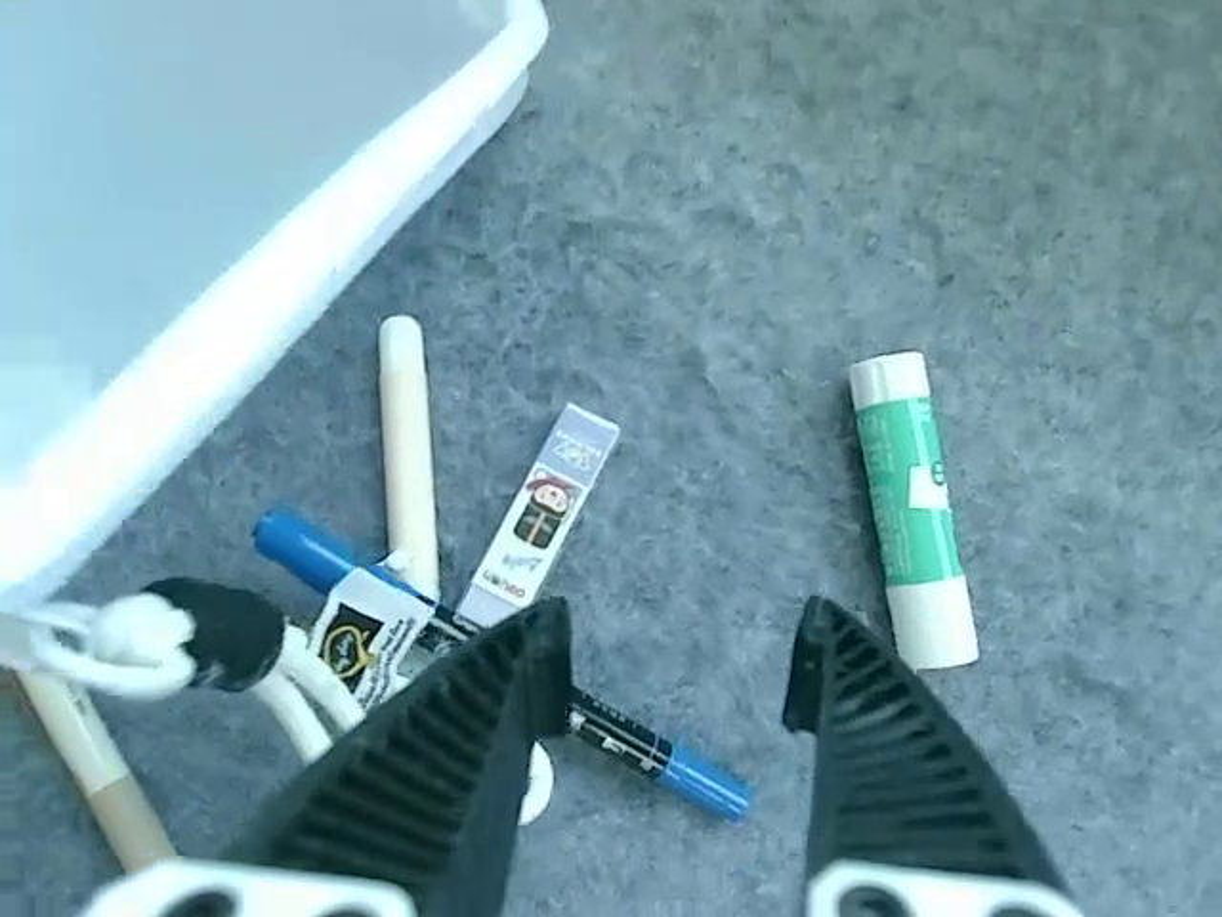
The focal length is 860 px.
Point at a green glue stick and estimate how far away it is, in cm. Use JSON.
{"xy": [907, 511], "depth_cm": 22.1}
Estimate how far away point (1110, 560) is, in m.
0.24
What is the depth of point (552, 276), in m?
0.24
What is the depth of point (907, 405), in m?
0.22
